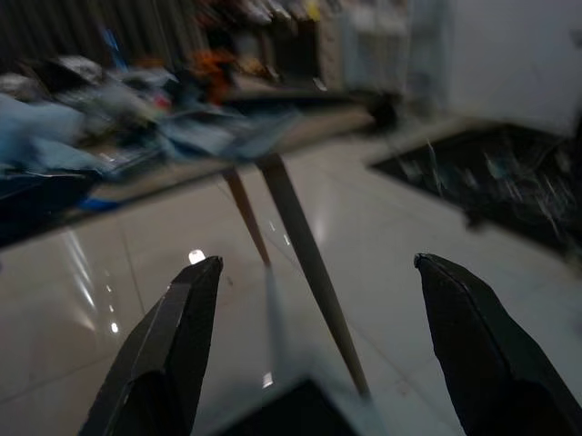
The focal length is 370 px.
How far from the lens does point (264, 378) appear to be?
3.138 feet

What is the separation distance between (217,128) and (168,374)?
472 millimetres

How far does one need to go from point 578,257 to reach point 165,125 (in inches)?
48.71

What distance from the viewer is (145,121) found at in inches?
23.75

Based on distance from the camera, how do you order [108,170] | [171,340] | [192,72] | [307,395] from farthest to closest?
[307,395]
[192,72]
[108,170]
[171,340]

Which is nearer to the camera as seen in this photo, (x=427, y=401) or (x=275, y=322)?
(x=427, y=401)

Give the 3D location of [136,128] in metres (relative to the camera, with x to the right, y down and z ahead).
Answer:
(-0.245, -0.133, 0.587)

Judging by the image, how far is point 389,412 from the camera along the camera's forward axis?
0.82 metres

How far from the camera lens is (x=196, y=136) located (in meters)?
0.49

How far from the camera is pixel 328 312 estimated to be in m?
0.75

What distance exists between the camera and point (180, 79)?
63.6cm

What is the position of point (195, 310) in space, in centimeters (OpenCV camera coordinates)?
(-2.2, 2.2, 8.4)

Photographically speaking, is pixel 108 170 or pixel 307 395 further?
pixel 307 395

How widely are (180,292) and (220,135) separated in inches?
16.32

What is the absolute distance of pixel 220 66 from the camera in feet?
2.70

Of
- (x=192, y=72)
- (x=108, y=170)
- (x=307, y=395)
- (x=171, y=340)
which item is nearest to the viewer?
(x=171, y=340)

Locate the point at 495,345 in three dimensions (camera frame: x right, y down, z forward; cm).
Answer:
(4.0, 2.6, 7.1)

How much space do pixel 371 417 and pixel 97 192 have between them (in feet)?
2.41

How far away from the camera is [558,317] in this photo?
37.26 inches

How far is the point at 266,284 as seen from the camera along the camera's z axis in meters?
1.26

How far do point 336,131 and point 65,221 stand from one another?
0.36 m

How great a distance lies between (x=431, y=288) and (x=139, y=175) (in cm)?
42.7

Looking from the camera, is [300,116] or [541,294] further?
[541,294]
